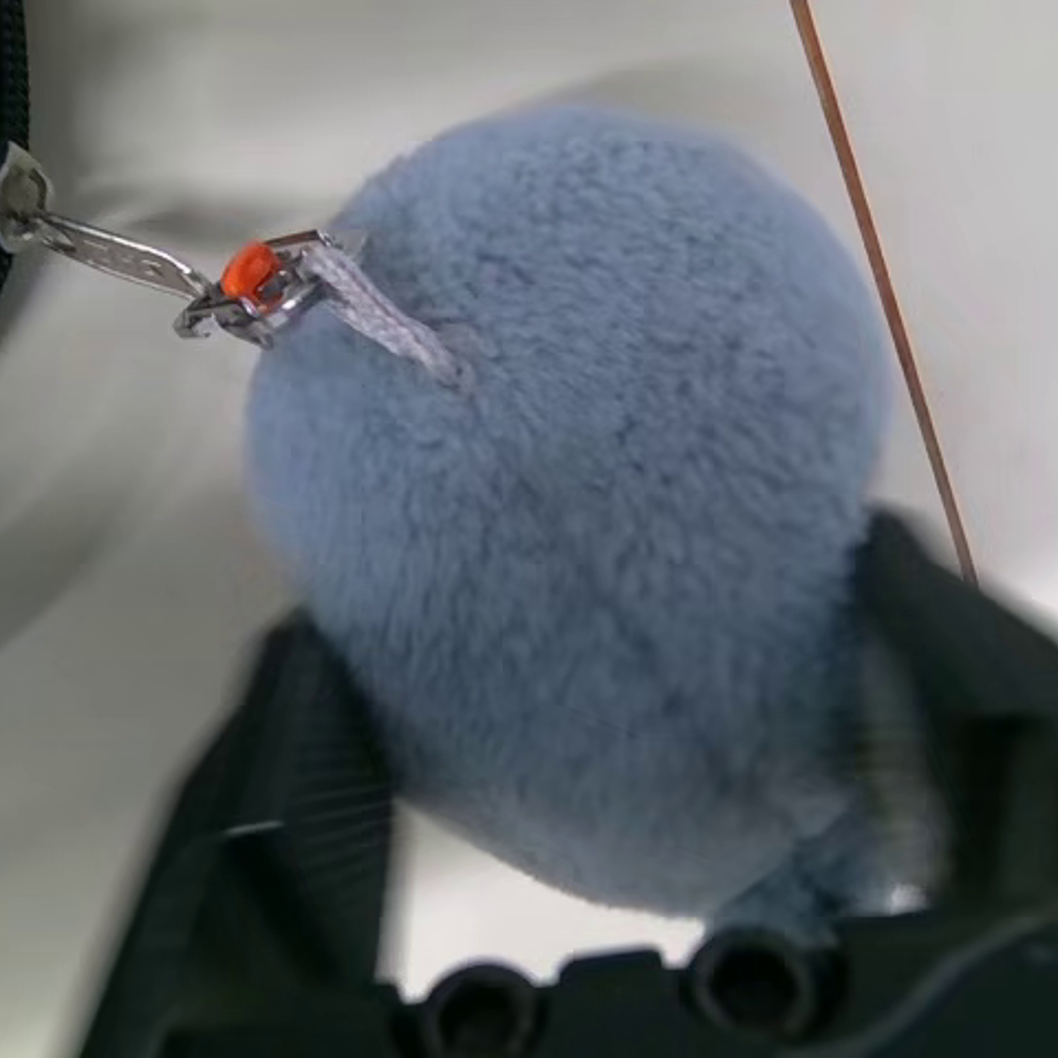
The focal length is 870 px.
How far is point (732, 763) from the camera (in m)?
0.08
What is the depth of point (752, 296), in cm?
8.0
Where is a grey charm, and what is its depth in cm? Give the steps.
Location: (567, 508)
Edges: (563, 108), (573, 893)
Apparent span = √((573 - 563)² + (893 - 108)²) = 785 px
Actual span ≈ 7.8 cm
Depth = focal length · actual span / apparent span = 870 · 7.8 / 785 = 8.6 cm
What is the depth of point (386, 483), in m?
0.08
